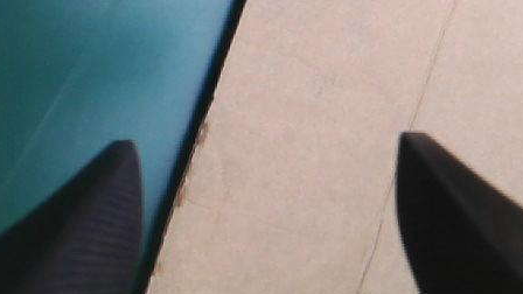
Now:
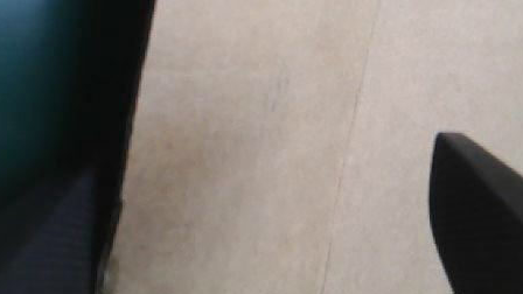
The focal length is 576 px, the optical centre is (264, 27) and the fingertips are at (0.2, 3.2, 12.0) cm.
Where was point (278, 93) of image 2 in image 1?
[324, 85]
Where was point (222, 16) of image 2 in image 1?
[285, 27]
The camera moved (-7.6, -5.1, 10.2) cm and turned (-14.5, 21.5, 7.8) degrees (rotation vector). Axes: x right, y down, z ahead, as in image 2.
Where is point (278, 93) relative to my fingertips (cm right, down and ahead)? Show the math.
Match in image 1: (324, 85)
Lens distortion: small
With the camera's turn undone = (324, 85) rotated by (14.5, -21.5, -7.8) degrees = (100, -57)
Parallax in x = 100 − 278 = -178 px
Pixels from centre = 100 − 264 = -164 px
Depth = (focal length × move right − pixels from centre × move ahead) ÷ parallax = (576 × (-7.6) − (-164) × 10.2) ÷ (-178) = (-4377.6 − (-1672.8)) ÷ (-178) = -2704.8 ÷ (-178) = 15.2 cm
Right of the camera = (x − centre x) × depth ÷ focal length = (278 − 264) × 15.2 ÷ 576 = 0.4 cm
Down from the camera = (y − centre y) × depth ÷ focal length = (93 − 27) × 15.2 ÷ 576 = 1.7 cm
From the fingertips = (right, down, depth) − fingertips = (0.4, 1.7, 15.2) − (0.2, 3.2, 12.0) = (0.2, -1.5, 3.2) cm
Would closing now pinch that exact spot? no
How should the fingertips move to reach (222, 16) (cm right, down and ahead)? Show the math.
Match in image 1: (285, 27)
Lens distortion: small
With the camera's turn undone = (285, 27) rotated by (14.5, -21.5, -7.8) degrees = (46, -115)
Parallax in x = 46 − 222 = -176 px
Pixels from centre = 46 − 264 = -218 px
Depth = (focal length × move right − pixels from centre × move ahead) ÷ parallax = (576 × (-7.6) − (-218) × 10.2) ÷ (-176) = (-4377.6 − (-2223.6)) ÷ (-176) = -2154 ÷ (-176) = 12.2 cm
Right of the camera = (x − centre x) × depth ÷ focal length = (222 − 264) × 12.2 ÷ 576 = -0.9 cm
Down from the camera = (y − centre y) × depth ÷ focal length = (16 − 27) × 12.2 ÷ 576 = -0.2 cm
From the fingertips = (right, down, depth) − fingertips = (-0.9, -0.2, 12.2) − (0.2, 3.2, 12.0) = (-1.1, -3.4, 0.2) cm
Would closing now pinch that exact spot? no
